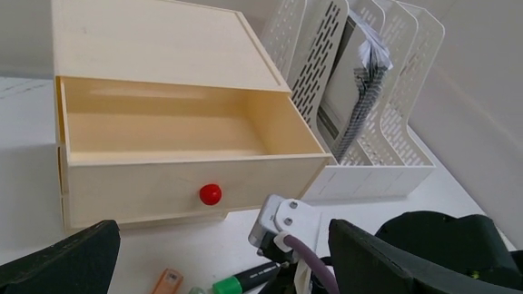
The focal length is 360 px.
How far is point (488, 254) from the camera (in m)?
0.18
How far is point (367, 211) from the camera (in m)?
0.67
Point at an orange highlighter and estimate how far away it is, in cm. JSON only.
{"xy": [169, 283], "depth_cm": 43.9}
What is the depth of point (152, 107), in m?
0.40
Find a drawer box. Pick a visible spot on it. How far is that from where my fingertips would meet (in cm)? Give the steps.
Where the fingertips would meet: pixel (221, 227), depth ~ 14.9 cm
Drawer box: pixel (171, 110), depth ~ 40.4 cm
Ahead = object depth - fingertip depth = 40.4 - 14.9 = 25.5 cm
Right of the fingertips ~ -6.7 cm
Down from the fingertips ~ -10.5 cm
Straight-line distance = sqrt(ahead**2 + right**2 + down**2) = sqrt(25.5**2 + (-6.7)**2 + (-10.5)**2) = 28.4 cm
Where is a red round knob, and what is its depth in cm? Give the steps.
Location: (211, 192)
Edges: (199, 195), (222, 195)
Apparent size = 222 - 199 = 23 px
Actual size ~ 1.9 cm
Depth = focal length * actual size / apparent size = 360 * 1.9 / 23 = 29.7 cm
